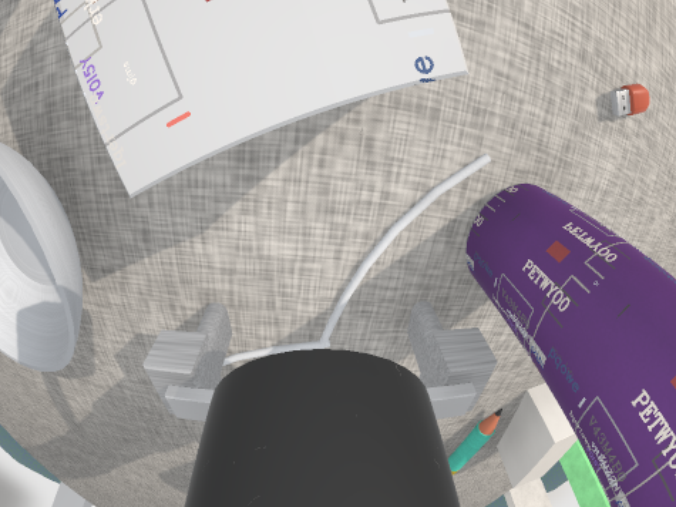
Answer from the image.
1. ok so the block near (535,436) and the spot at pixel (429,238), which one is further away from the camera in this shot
The block near (535,436) is the more distant one.
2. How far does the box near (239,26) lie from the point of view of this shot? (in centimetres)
Roughly 4.0 centimetres from the viewpoint.
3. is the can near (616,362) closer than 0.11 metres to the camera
yes
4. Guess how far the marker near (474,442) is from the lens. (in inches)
8.1 inches or so.
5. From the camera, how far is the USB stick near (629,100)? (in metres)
That's 0.092 metres.
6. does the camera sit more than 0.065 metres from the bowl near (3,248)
yes
